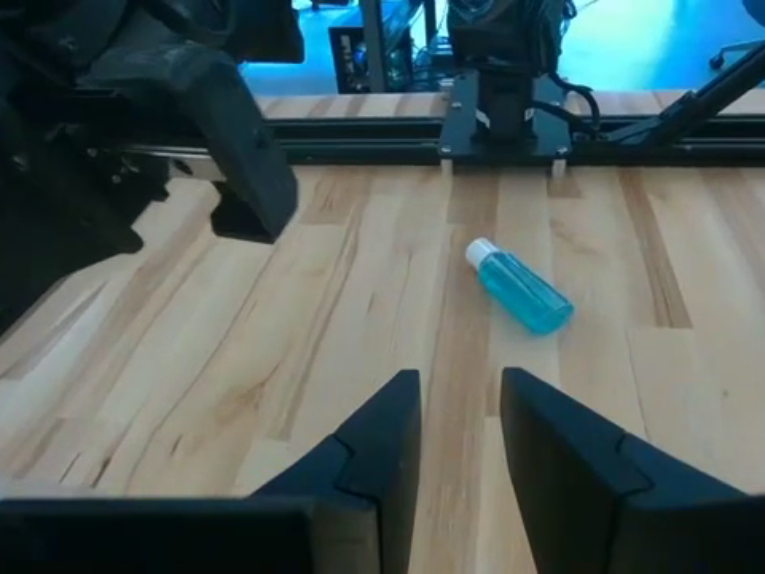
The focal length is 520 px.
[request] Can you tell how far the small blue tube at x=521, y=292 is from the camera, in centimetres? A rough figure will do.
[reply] 34 cm.
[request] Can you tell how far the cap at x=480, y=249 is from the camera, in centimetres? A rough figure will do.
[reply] 38 cm.
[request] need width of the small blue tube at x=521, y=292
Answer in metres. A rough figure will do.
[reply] 0.03 m.
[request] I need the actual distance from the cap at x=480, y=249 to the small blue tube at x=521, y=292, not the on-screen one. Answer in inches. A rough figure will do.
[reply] 2 in.
